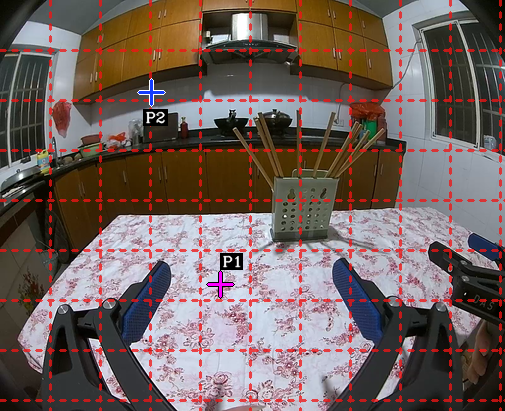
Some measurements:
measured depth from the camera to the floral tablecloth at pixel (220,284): 0.3 meters
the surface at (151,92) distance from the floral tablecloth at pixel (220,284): 2.3 meters
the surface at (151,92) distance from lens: 1.7 meters
